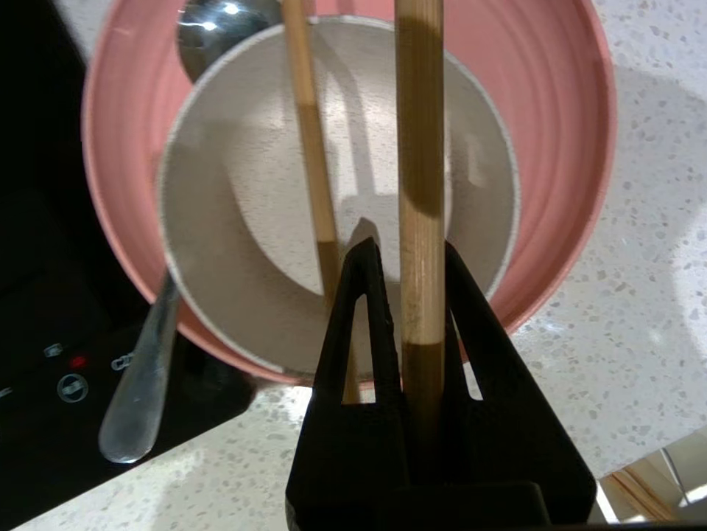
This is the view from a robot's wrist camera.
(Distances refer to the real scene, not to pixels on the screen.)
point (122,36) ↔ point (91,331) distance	12.5 centimeters
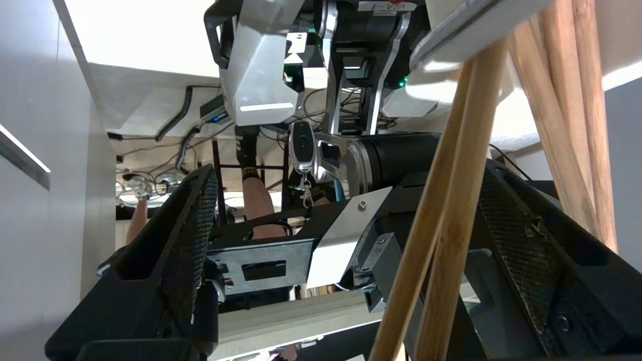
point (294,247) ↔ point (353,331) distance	71.9 centimeters
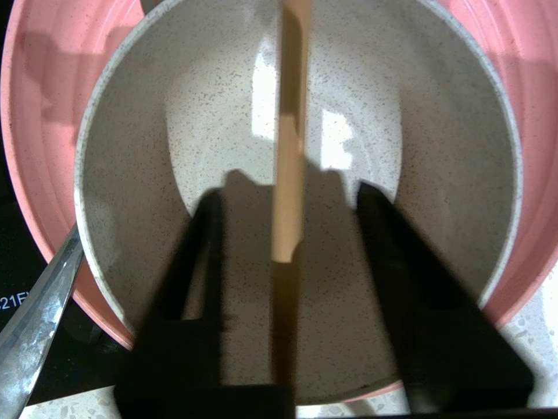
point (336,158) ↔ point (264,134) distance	3.0 centimeters
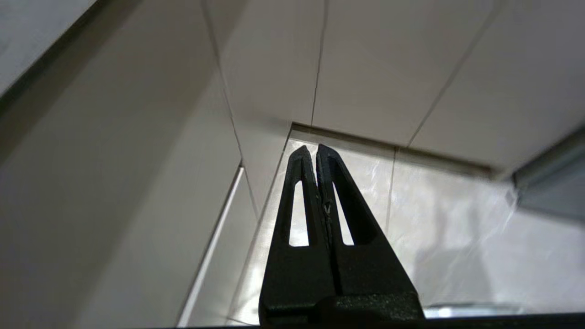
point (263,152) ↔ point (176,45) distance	41.9 centimeters
